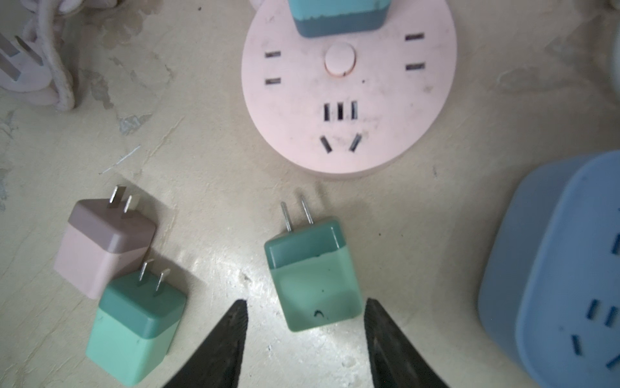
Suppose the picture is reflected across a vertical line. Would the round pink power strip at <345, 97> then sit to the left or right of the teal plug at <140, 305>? Left
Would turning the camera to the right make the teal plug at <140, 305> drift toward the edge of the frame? Yes
